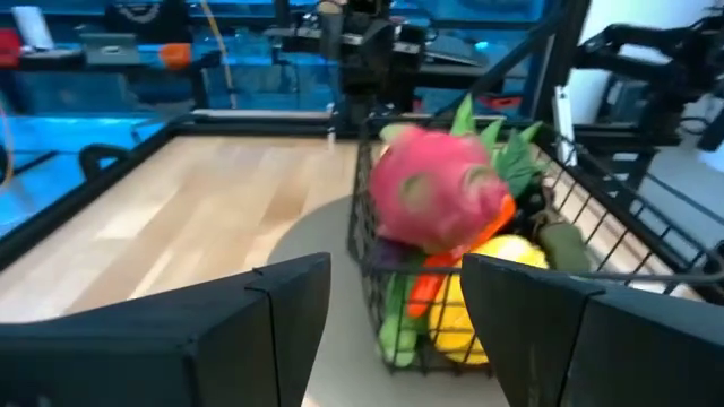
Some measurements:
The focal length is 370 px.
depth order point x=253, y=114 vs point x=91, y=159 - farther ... point x=253, y=114
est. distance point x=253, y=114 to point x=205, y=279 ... 52.8 cm
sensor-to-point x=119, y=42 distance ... 168.0 cm
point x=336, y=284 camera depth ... 39.0 cm
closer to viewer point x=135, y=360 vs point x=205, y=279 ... point x=135, y=360
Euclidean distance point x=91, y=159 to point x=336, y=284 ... 50.7 cm
